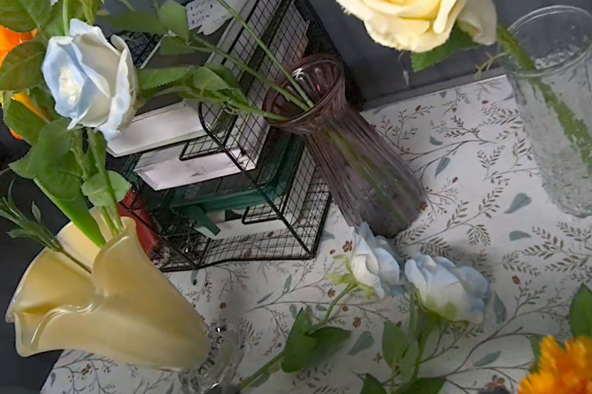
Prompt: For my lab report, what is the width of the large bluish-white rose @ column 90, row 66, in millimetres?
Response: 76 millimetres or so.

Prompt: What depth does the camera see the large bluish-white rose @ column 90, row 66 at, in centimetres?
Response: It's 34 centimetres away.

